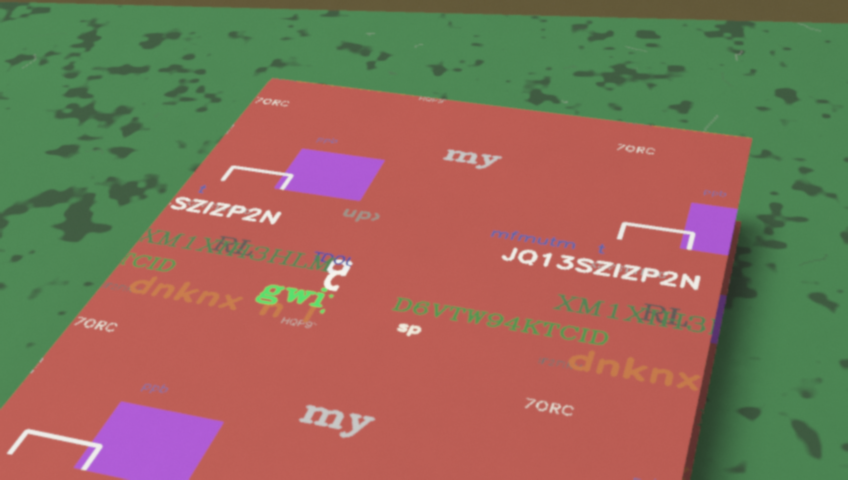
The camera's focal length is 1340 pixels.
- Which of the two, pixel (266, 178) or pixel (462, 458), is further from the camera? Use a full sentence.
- Between pixel (266, 178) and pixel (462, 458), the greater distance from the camera belongs to pixel (266, 178).
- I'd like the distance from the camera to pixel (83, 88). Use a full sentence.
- The distance between the lens and pixel (83, 88) is 38.3 centimeters.
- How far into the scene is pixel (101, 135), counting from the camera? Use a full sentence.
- Measured from the camera, pixel (101, 135) is 36.1 centimeters away.
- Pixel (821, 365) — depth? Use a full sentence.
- Looking through the camera, pixel (821, 365) is about 27.7 centimeters away.
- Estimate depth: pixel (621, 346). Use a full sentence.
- Looking through the camera, pixel (621, 346) is about 24.6 centimeters away.
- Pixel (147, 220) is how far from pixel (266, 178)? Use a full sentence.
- The real-world distance between pixel (266, 178) and pixel (147, 220) is approximately 4.6 centimeters.
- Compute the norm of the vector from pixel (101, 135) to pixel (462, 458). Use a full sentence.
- Between pixel (101, 135) and pixel (462, 458), the distance is 17.8 centimeters.
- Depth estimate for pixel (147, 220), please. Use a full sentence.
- The camera's distance to pixel (147, 220) comes out to 32.7 centimeters.
